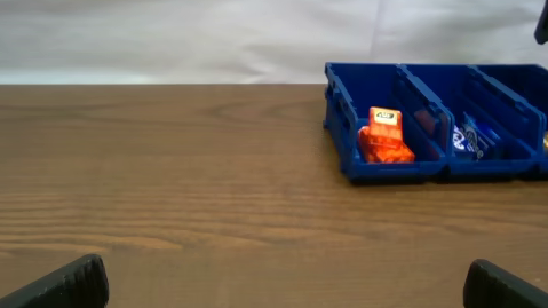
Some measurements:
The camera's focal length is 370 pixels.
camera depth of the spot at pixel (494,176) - 40.4 centimetres.
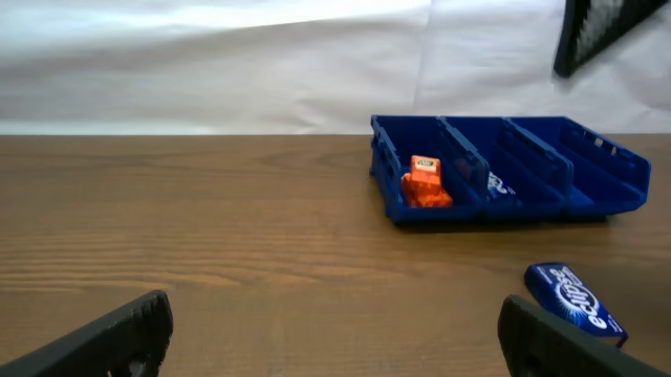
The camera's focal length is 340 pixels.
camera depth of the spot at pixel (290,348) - 26.1 centimetres.
